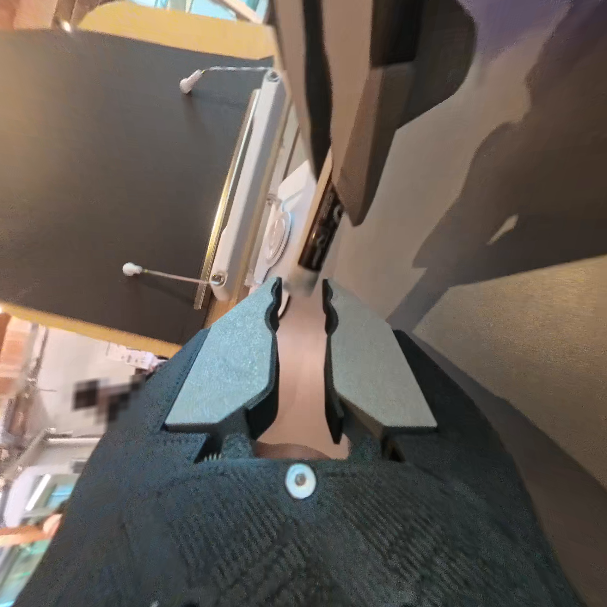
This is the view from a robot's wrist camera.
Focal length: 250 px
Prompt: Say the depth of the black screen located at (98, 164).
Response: 25 cm, roughly.

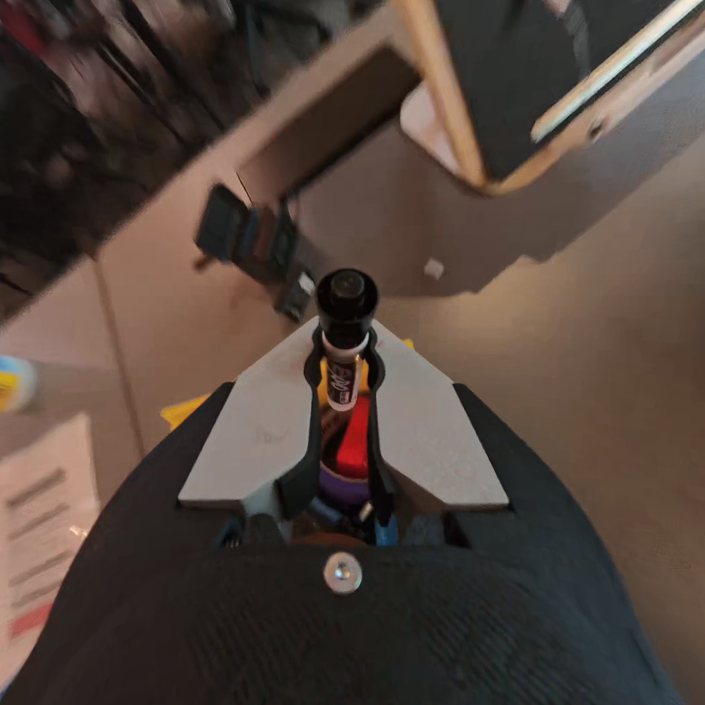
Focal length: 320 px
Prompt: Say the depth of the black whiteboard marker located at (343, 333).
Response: 9 cm, roughly.

